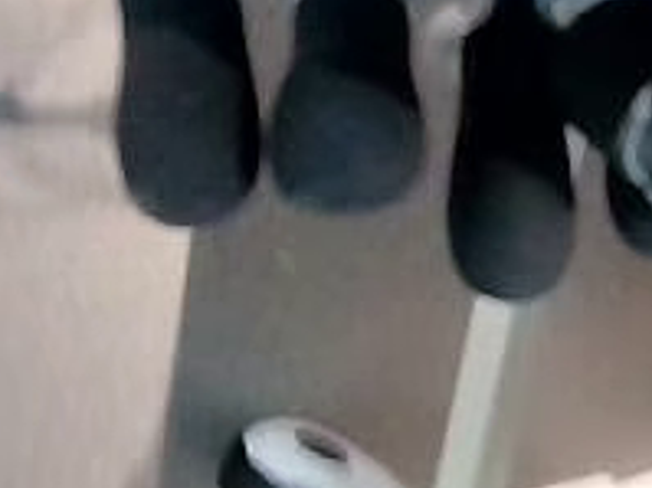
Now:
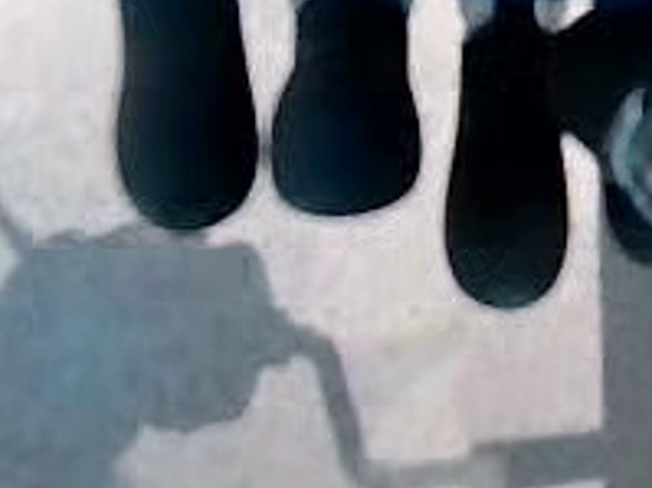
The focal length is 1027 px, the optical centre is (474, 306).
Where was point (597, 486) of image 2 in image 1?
hidden
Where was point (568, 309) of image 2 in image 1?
hidden
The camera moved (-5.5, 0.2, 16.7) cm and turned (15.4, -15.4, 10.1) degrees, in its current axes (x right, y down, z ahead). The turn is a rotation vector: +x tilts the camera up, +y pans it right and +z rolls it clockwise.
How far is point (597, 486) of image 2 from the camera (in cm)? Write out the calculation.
Same point in image 1: hidden, so can't triangulate
Depth by eye ≈ 48.7 cm
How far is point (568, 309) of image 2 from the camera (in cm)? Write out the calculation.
Same point in image 1: hidden, so can't triangulate
Depth by eye ≈ 47.4 cm
